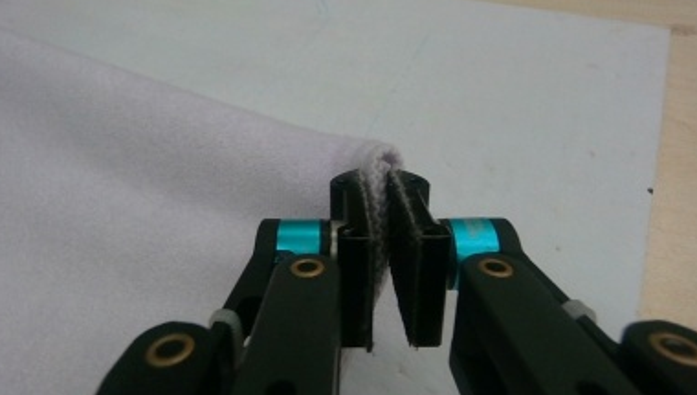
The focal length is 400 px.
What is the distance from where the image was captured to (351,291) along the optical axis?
81mm

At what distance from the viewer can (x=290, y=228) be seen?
85 mm

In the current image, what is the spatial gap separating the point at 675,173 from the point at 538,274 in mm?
171

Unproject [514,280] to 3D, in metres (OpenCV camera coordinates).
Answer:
(0.028, 0.014, 0.068)

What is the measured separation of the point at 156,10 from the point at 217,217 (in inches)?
9.06

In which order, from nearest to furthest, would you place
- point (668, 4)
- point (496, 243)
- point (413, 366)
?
point (496, 243)
point (413, 366)
point (668, 4)

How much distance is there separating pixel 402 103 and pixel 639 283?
0.129 meters

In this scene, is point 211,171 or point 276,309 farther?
point 211,171

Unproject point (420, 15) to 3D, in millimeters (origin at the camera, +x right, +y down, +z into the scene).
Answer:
(48, -120, 262)

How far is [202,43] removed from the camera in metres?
0.272

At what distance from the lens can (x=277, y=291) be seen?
0.211ft

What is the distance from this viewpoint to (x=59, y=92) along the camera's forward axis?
211 millimetres

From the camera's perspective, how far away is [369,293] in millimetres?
81

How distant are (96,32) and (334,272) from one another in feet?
1.100

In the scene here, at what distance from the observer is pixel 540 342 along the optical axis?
0.055 meters

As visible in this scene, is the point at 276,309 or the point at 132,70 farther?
the point at 132,70

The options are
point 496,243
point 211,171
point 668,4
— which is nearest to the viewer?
point 496,243

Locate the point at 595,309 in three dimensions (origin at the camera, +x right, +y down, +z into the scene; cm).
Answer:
(8.6, 3.9, 14.1)

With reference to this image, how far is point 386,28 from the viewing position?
257 millimetres

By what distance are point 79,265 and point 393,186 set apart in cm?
15.4

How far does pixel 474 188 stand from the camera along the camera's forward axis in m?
0.176

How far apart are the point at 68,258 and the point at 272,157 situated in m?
0.106

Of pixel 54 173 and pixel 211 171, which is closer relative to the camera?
pixel 211 171
